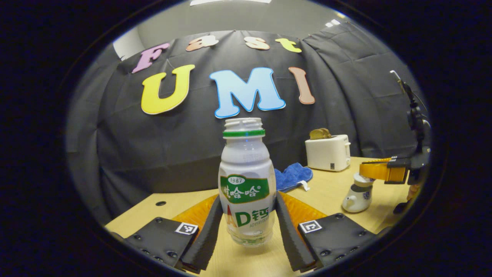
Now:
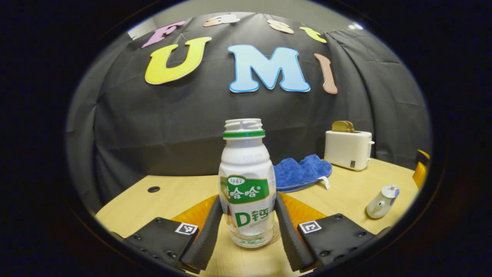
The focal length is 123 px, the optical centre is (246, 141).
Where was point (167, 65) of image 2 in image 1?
[160, 95]
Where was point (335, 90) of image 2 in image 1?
[312, 100]
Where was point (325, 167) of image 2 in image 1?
[305, 172]
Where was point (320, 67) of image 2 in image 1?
[295, 80]
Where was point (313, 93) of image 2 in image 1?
[290, 107]
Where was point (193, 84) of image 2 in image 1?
[184, 113]
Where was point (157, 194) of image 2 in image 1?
[163, 207]
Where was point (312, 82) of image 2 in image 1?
[288, 97]
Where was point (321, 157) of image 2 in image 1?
[304, 164]
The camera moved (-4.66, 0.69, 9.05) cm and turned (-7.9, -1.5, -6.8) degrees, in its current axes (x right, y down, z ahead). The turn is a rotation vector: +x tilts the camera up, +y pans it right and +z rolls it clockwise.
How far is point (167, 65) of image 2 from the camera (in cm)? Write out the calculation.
Match in image 1: (160, 95)
Lens distortion: too large to triangulate
Estimated depth: about 40.1 cm
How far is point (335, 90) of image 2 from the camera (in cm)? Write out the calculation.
Match in image 1: (312, 100)
Lens distortion: too large to triangulate
Estimated depth: about 51.8 cm
